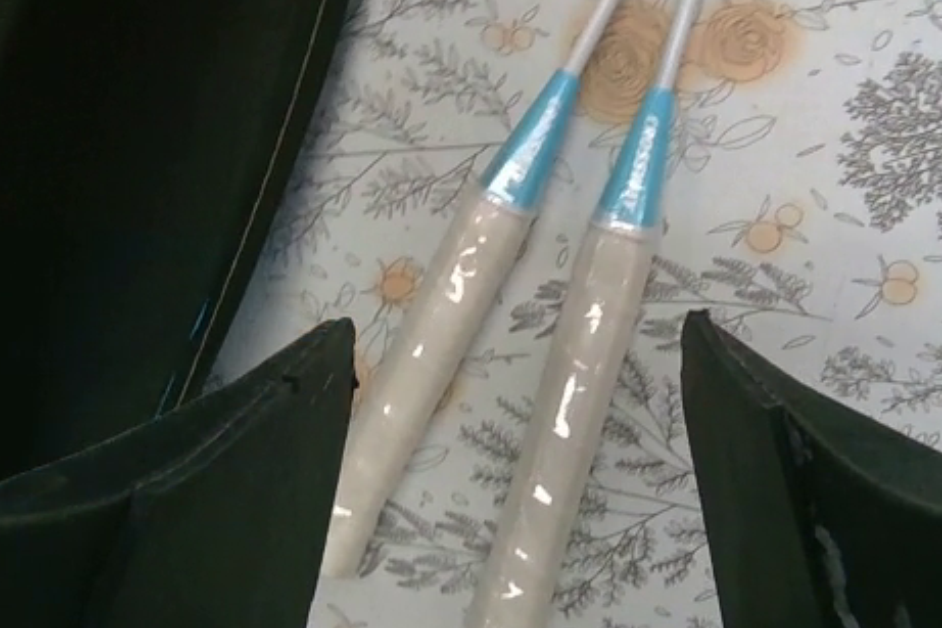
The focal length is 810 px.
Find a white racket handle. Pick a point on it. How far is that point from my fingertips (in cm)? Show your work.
Where the fingertips would meet: pixel (516, 339), depth ≈ 14.9 cm
White racket handle: pixel (479, 248), depth ≈ 27.9 cm
Forward = object depth - fingertip depth = 27.9 - 14.9 = 13.0 cm
Right of the fingertips ≈ -1.4 cm
Down from the fingertips ≈ -1.5 cm
Straight-line distance = √(forward² + right² + down²) = √(13.0² + (-1.4)² + (-1.5)²) = 13.2 cm
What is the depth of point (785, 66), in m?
0.270
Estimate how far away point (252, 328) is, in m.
0.326
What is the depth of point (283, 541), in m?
0.105
